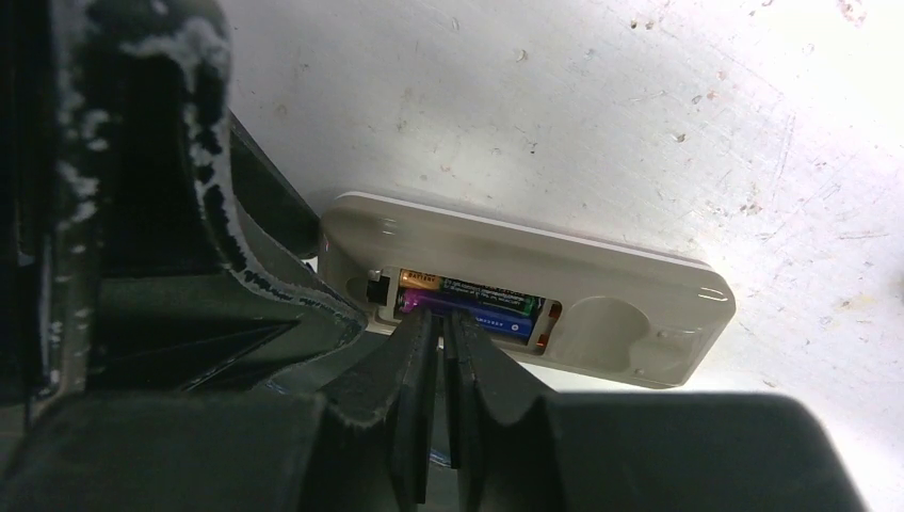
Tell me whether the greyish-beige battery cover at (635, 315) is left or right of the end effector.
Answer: Right
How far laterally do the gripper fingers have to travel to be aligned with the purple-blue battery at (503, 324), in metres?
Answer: Right 0.021 metres
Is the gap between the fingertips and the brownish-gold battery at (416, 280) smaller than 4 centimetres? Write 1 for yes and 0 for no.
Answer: 1
